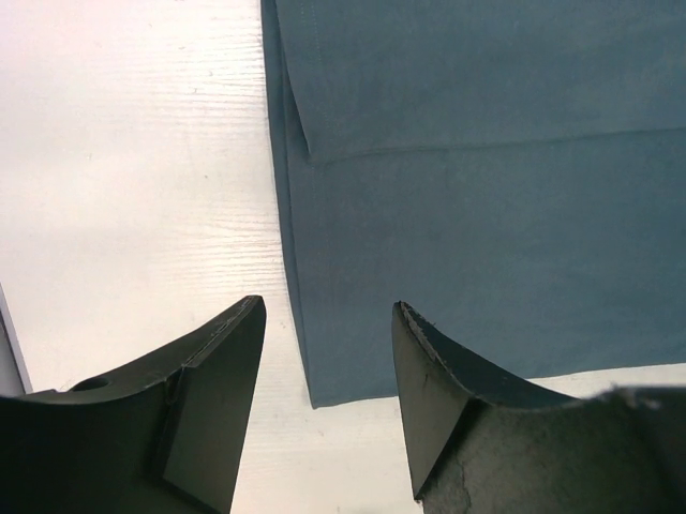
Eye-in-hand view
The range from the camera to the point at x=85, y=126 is 9.9 in.
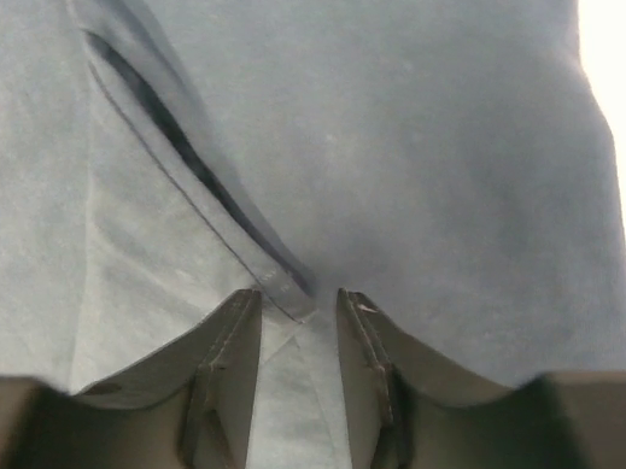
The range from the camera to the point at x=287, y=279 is 6.1 in.
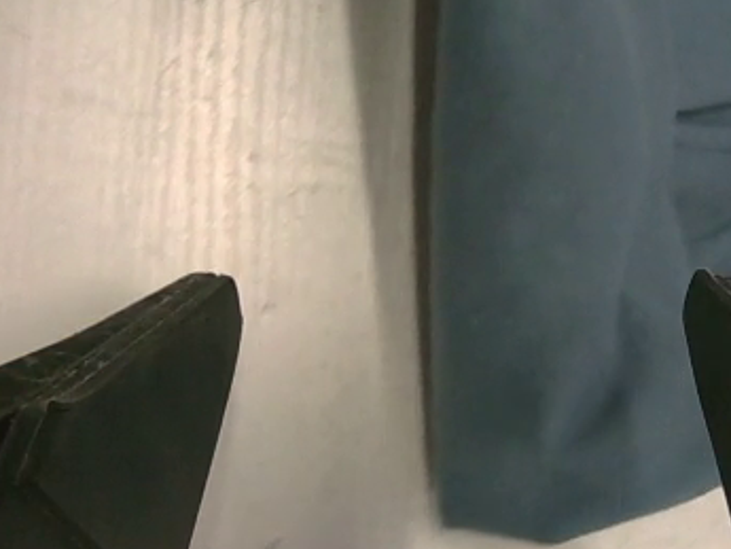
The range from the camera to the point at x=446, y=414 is 8.2 in.
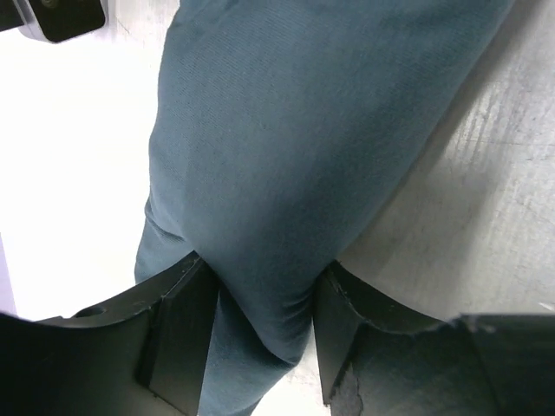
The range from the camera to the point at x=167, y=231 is 5.4 in.
